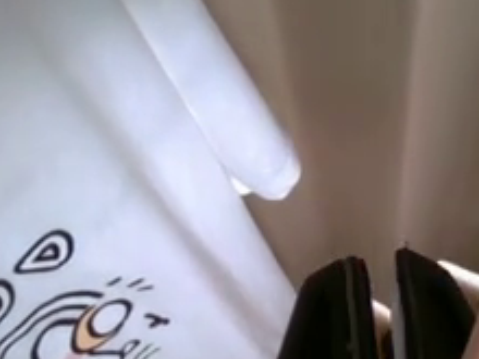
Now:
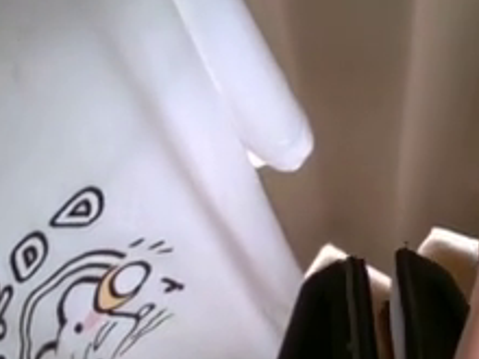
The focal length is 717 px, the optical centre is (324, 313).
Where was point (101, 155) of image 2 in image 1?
[66, 198]
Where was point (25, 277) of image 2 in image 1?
out of view
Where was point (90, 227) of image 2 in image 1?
[60, 270]
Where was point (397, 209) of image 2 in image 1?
[398, 239]
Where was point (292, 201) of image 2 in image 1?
[283, 229]
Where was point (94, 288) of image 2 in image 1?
[71, 329]
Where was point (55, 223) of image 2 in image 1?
[20, 269]
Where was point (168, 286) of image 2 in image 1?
[152, 321]
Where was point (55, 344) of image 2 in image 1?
out of view
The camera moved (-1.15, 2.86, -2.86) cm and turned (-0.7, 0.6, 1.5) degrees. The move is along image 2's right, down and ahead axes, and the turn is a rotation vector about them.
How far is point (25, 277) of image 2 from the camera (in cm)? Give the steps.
Same point in image 1: out of view, so can't triangulate
Depth by eye: about 41.1 cm
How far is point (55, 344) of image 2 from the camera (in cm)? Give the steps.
Same point in image 1: out of view, so can't triangulate
Depth by eye: about 48.5 cm
